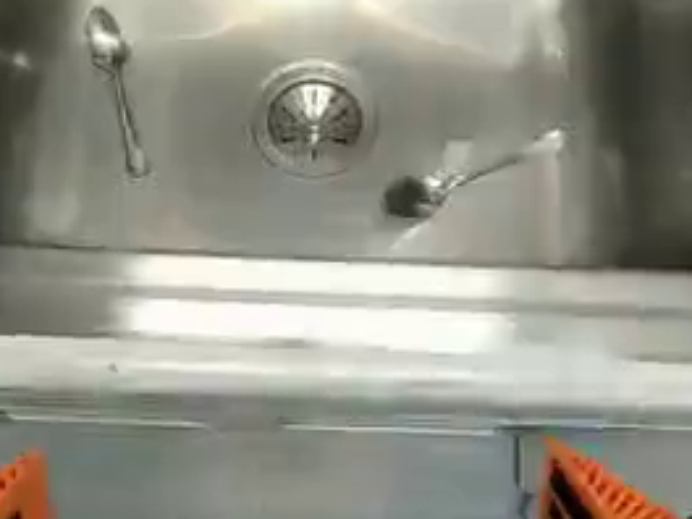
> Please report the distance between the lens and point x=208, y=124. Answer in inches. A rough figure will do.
23 in
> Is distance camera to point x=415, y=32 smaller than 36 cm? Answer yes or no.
no
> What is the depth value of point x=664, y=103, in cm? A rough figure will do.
47 cm
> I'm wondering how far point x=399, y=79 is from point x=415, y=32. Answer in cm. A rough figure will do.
5 cm
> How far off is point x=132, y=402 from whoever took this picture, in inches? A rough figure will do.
12 in
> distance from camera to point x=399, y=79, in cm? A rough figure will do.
59 cm
